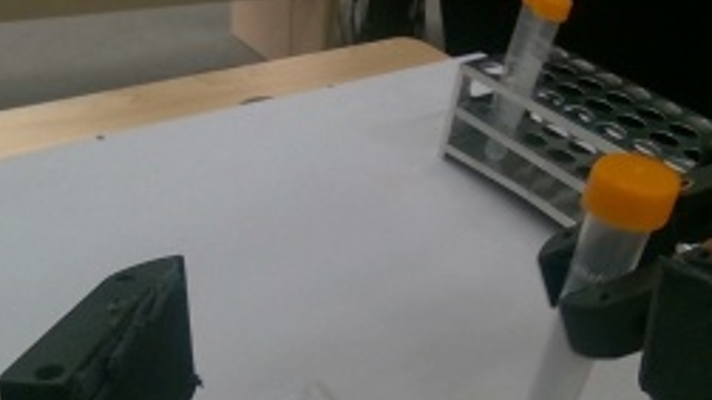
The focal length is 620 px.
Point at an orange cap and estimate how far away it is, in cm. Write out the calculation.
Location: (631, 191)
Edge pixels: (591, 171), (670, 210)
Size in the image = √((670 - 591)² + (210 - 171)²) = 88 px
Real size ≈ 2.1 cm
Depth = focal length × real size / size in the image = 620 × 2.1 / 88 = 14.8 cm
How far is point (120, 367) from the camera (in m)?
0.070
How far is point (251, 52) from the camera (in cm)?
224.1
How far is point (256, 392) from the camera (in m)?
0.281
